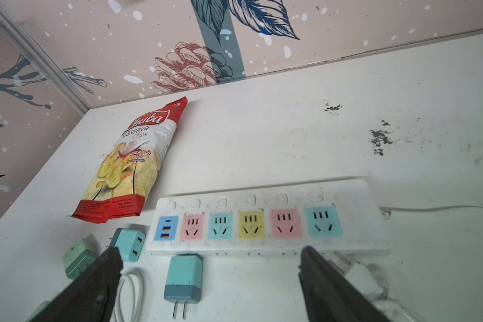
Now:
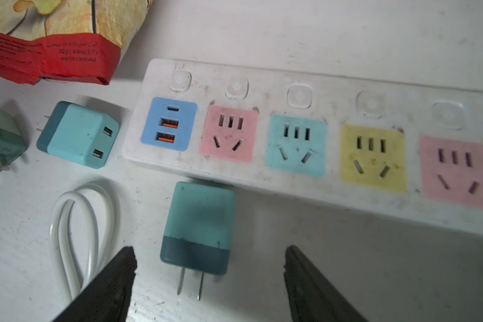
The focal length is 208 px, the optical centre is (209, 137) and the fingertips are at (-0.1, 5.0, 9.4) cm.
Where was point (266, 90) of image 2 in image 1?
[207, 203]
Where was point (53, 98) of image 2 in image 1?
[114, 227]
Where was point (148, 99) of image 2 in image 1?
[157, 218]
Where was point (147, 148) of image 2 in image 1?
[157, 242]
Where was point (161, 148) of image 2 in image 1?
[163, 241]
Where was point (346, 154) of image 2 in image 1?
[240, 225]
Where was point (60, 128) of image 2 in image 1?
[117, 242]
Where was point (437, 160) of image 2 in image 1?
[277, 219]
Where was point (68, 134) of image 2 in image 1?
[121, 244]
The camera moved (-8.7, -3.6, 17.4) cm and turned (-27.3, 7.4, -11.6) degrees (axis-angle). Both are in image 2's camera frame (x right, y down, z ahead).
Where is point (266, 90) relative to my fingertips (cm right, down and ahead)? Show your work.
Same point in image 1: (207, 203)
Lens distortion: small
With the camera's turn undone = (207, 203) rotated by (27.3, -7.4, 11.6) degrees = (177, 98)
Disparity in x = 177 - 266 = -89 px
Pixels from centre = 177 - 209 = -32 px
Depth = (focal length * move right - pixels from centre * move ahead) / disparity = (208 * (-8.7) - (-32) * 17.4) / (-89) = (-1809.6 - (-556.8)) / (-89) = -1252.8 / (-89) = 14.1 cm
Right of the camera: about 3.8 cm
Down from the camera: about -3.0 cm
Offset = (right, down, depth) - fingertips = (3.8, -3.0, 14.1) - (-0.1, 5.0, 9.4) = (3.9, -8.0, 4.7) cm
Between the fingers? no
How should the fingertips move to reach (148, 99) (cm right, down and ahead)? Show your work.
Same point in image 1: (157, 218)
Lens distortion: small
With the camera's turn undone = (157, 218) rotated by (27.3, -7.4, 11.6) degrees = (125, 102)
Disparity in x = 125 - 148 = -23 px
Pixels from centre = 125 - 209 = -84 px
Depth = (focal length * move right - pixels from centre * move ahead) / disparity = (208 * (-8.7) - (-84) * 17.4) / (-23) = (-1809.6 - (-1461.6)) / (-23) = -348 / (-23) = 15.1 cm
Right of the camera: about -4.5 cm
Down from the camera: about -2.6 cm
Offset = (right, down, depth) - fingertips = (-4.5, -2.6, 15.1) - (-0.1, 5.0, 9.4) = (-4.4, -7.6, 5.7) cm
Between the fingers? no
